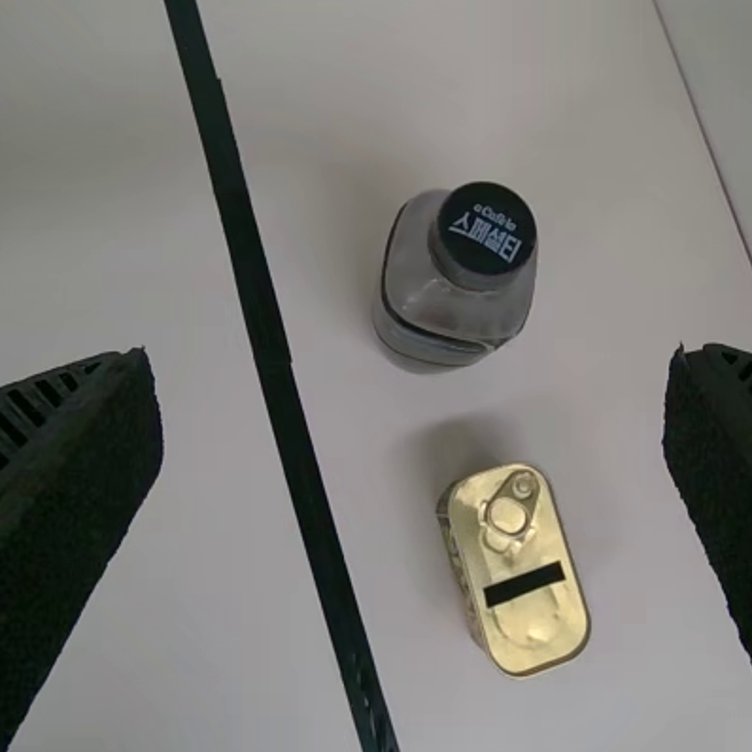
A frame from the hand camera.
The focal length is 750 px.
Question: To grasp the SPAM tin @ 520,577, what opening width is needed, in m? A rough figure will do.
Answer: approx. 0.06 m

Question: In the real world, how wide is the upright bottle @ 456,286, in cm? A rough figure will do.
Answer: approx. 6 cm

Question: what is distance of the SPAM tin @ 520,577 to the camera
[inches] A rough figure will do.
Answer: approx. 15 in

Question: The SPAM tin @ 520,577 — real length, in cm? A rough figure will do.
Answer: approx. 10 cm

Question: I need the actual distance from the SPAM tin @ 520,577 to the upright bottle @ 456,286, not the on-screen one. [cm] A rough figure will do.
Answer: approx. 16 cm

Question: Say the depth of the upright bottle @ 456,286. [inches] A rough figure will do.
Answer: approx. 11 in

